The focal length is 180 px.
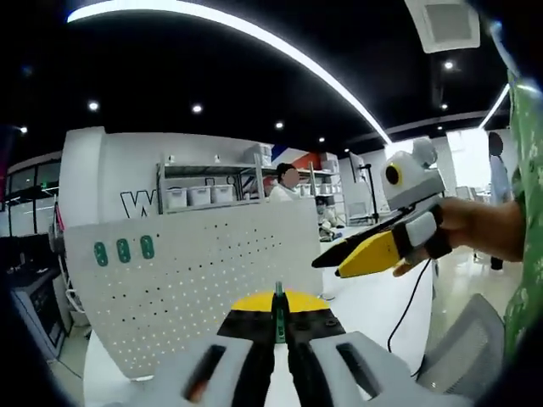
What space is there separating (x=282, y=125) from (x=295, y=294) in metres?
4.072

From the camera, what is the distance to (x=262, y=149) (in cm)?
303.5

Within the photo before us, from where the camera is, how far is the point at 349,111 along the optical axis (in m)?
3.333

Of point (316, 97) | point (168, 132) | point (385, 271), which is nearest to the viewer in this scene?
point (385, 271)

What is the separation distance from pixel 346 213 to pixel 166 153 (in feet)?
15.095

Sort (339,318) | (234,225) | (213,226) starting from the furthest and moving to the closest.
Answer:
(339,318), (234,225), (213,226)

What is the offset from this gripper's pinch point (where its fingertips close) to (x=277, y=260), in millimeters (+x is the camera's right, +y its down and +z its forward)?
(4, 96, 355)

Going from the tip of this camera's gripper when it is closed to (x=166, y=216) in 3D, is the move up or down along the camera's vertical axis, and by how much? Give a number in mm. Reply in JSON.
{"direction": "up", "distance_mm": 33}

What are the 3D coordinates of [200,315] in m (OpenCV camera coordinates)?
(-0.166, 0.238, 0.316)

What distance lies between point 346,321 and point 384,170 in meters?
0.445

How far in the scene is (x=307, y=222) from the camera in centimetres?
58.3

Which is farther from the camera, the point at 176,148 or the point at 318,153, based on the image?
the point at 318,153

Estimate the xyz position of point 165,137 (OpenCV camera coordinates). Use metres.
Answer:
(-1.799, -1.134, 2.357)

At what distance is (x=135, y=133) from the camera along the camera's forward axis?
1.975 m

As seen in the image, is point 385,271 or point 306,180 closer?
point 385,271

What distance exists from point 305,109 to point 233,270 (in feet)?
11.782

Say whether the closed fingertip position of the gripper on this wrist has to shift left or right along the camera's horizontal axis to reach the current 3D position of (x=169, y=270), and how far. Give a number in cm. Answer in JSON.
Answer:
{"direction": "left", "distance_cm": 20.7}

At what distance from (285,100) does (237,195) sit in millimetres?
1967

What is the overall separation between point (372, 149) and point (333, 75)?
425.8 centimetres

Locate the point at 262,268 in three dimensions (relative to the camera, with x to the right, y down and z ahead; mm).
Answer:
(-36, 157, 445)

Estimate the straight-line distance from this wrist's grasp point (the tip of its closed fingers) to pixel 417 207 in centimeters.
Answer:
15.7

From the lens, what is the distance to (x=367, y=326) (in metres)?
0.363

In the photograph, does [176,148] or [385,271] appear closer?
[385,271]

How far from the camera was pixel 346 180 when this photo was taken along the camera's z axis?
17.472 ft

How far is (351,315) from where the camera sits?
17.29 inches

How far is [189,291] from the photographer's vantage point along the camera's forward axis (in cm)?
31.1

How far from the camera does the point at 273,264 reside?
470 mm
